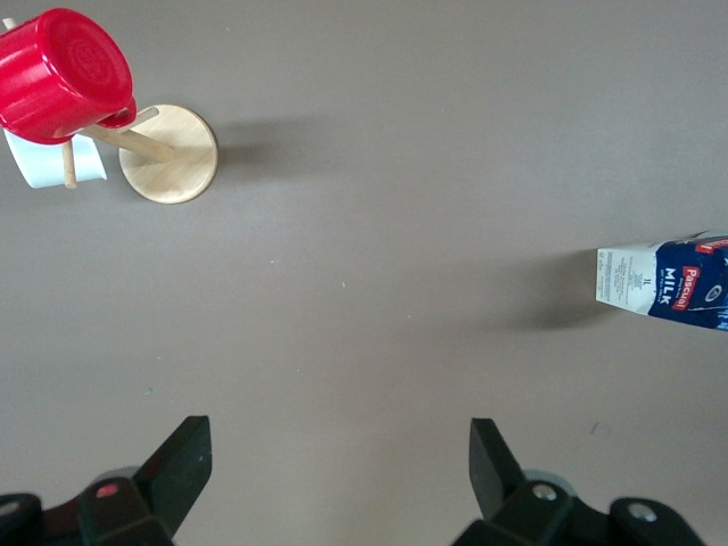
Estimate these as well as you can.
Q: Horizontal and vertical move so the jaws point at the cup at 64,71, in cm? Number only. Positive means right and up.
A: -18.3, 18.3
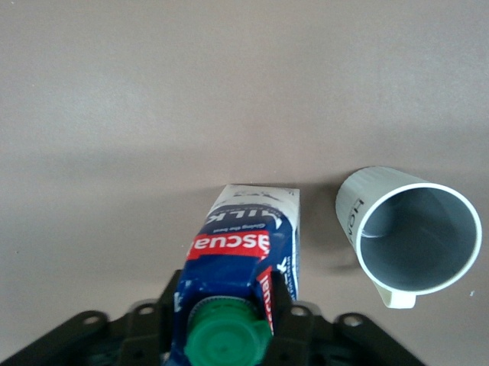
Q: Horizontal and vertical move so the jaws point at the cup, in cm? Number only. Use signs: + is right and up.
A: 16.2, 1.3
